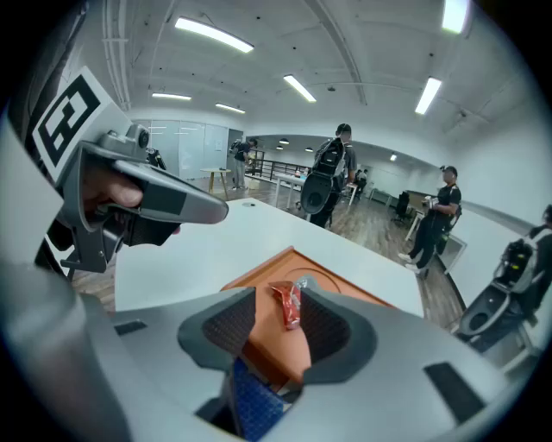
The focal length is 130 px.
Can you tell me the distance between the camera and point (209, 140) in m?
4.443

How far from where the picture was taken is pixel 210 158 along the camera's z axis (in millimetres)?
4774

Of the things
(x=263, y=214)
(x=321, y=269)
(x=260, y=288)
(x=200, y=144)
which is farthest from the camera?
(x=200, y=144)

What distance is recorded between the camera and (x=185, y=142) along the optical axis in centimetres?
385.4

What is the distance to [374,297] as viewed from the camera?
144 mm

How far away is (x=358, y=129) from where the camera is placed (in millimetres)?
3074

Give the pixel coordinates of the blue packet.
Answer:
[255, 401]

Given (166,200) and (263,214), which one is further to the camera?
(263,214)

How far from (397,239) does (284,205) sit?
2819mm

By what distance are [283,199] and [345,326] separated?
353.8 cm

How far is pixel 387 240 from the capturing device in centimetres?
228.6

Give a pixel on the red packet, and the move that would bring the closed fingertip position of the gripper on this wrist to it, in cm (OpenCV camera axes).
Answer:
(288, 308), offset (1.8, 3.5, 1.5)

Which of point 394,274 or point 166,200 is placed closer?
point 166,200

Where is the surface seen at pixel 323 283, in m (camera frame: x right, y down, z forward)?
(0.064, 0.083, 0.165)

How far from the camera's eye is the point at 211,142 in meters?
4.545

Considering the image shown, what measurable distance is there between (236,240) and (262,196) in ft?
10.720

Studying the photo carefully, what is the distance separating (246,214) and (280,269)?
1.220 ft

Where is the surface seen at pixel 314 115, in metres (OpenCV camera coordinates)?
(1.242, -3.676, 3.582)

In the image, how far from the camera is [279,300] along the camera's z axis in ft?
0.446

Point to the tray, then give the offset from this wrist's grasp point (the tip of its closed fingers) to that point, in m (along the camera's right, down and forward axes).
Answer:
[272, 269], offset (0.000, 0.011, 0.070)
